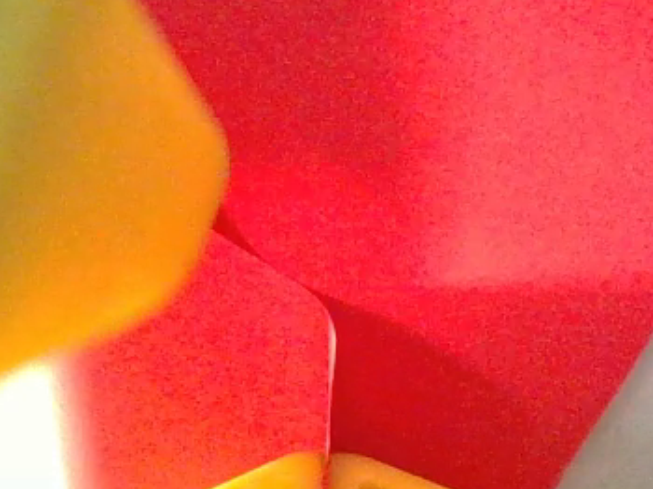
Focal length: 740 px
[INFO] depth to the paper at pixel column 508, row 96: 0.092 m
[INFO] depth at pixel column 349, row 333: 0.097 m
[INFO] range pixel column 540, row 372 to the paper at pixel column 508, row 96: 0.034 m
[INFO] pixel column 540, row 372 depth (from camera): 0.089 m
[INFO] straight-line distance pixel column 560, row 144 to pixel column 584, row 17: 0.016 m
